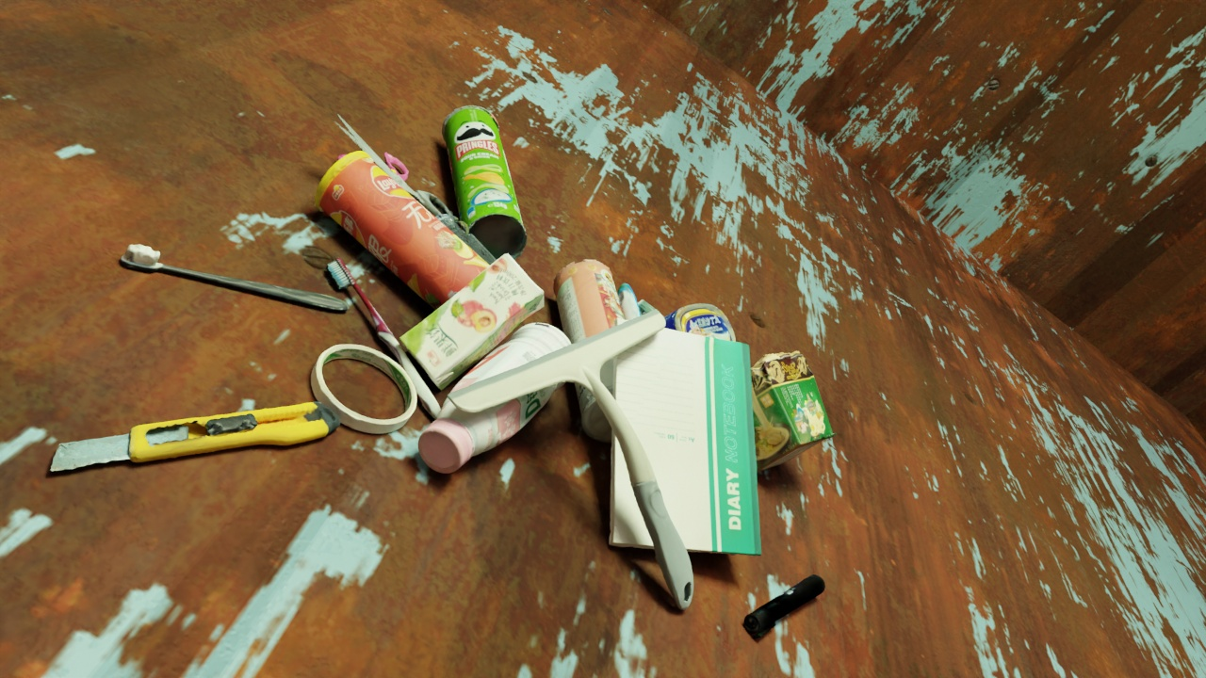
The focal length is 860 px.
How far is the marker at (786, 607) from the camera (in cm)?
81.1
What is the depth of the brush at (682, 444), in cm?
89.4
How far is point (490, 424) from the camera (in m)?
0.711
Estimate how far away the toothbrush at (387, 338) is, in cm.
75.1
